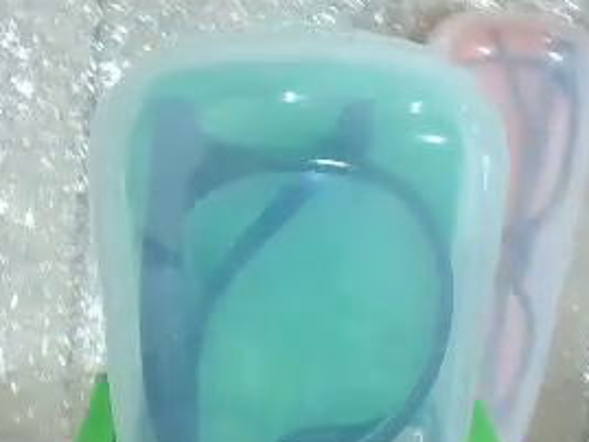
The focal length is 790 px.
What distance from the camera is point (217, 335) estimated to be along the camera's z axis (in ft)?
0.363

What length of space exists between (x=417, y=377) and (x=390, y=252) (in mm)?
20

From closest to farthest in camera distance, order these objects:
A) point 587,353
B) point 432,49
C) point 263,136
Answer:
point 263,136 → point 432,49 → point 587,353

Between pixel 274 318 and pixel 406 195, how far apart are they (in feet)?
0.082

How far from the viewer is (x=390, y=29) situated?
257 millimetres

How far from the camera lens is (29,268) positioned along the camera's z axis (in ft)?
0.829

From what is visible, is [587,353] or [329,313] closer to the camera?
[329,313]

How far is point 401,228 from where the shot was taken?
108 mm

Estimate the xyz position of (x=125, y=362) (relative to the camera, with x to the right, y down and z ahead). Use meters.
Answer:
(-0.025, 0.021, 0.115)

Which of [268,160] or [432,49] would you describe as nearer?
[268,160]

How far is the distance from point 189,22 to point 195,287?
0.500 ft

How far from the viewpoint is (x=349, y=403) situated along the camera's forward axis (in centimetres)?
11.3

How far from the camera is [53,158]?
0.804 ft

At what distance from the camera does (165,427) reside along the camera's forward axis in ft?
0.377

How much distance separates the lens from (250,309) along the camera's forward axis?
0.110 meters

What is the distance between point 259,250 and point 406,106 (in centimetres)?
2.8

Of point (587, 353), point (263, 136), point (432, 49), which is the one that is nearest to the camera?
point (263, 136)

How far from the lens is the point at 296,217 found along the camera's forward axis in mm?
107

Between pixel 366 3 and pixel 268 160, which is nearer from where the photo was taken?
pixel 268 160

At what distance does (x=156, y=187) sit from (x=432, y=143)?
0.125 ft

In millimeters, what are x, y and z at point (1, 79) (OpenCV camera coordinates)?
(-92, -44, 234)

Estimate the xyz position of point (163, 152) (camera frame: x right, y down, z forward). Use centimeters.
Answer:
(-1.8, -0.9, 10.6)

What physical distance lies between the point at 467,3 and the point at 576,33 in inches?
1.52
